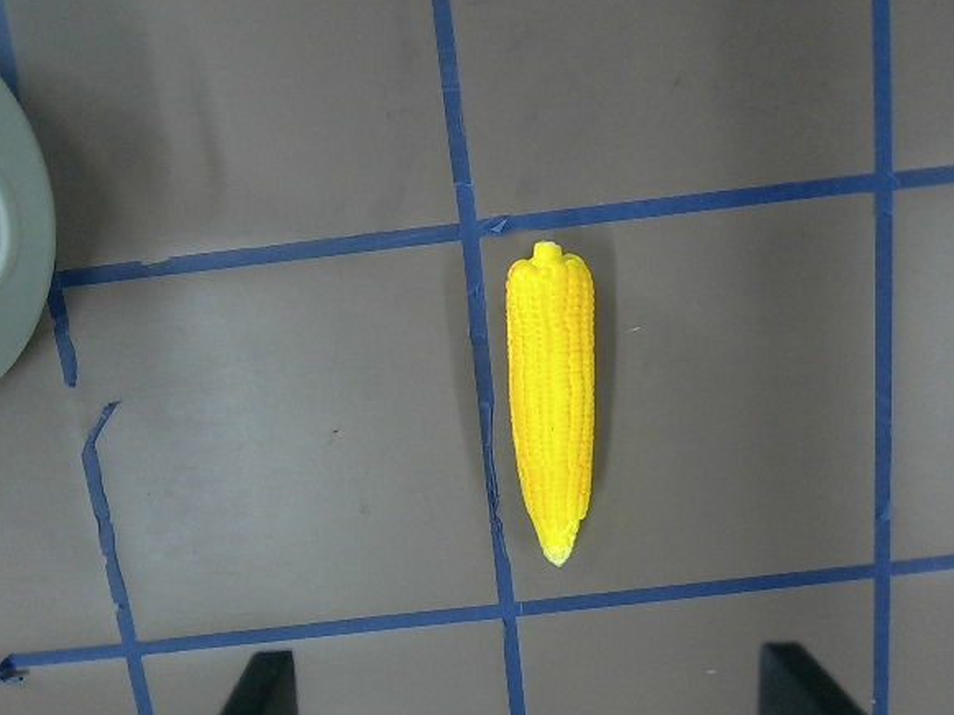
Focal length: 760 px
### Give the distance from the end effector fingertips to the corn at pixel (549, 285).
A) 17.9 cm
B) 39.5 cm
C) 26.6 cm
C

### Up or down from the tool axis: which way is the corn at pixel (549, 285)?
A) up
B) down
A

